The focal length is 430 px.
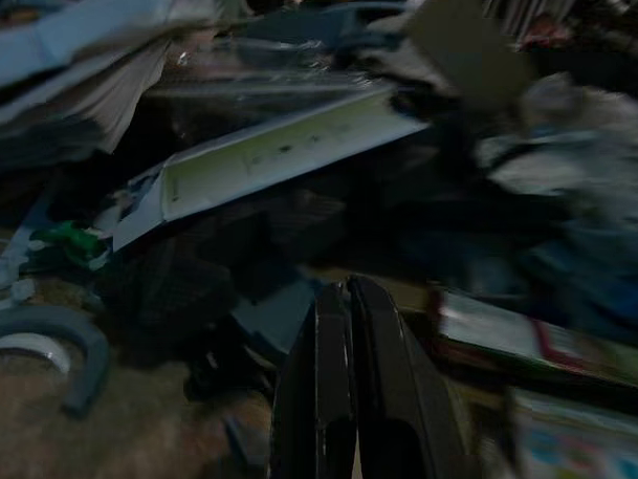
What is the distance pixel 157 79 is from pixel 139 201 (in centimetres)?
7.5

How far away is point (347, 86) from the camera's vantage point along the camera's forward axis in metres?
0.222

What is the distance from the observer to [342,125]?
0.640 feet

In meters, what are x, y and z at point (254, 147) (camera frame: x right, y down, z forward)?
(-0.029, -0.041, 0.190)

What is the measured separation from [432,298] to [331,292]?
4.19 inches

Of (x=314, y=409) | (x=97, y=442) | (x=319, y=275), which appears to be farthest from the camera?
(x=319, y=275)

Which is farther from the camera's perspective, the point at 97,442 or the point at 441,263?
the point at 441,263

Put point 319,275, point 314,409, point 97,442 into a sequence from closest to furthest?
point 314,409, point 97,442, point 319,275

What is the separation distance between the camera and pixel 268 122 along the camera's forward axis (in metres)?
0.210

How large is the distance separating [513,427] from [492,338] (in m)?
0.033

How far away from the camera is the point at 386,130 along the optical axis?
7.55 inches

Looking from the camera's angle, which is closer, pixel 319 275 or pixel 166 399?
pixel 166 399

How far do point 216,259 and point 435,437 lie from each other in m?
0.116

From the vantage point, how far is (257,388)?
16.0 cm

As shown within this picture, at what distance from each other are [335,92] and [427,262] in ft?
0.323

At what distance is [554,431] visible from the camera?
0.147 m

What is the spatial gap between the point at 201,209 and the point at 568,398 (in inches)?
6.11

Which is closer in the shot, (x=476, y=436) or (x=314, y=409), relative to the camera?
(x=314, y=409)

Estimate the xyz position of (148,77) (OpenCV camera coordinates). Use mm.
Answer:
(-82, -78, 203)

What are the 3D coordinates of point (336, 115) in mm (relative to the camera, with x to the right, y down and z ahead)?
(8, -59, 201)

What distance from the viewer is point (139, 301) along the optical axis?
14.1 cm

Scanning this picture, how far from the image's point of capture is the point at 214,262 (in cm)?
15.6

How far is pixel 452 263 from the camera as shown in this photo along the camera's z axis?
0.212 metres
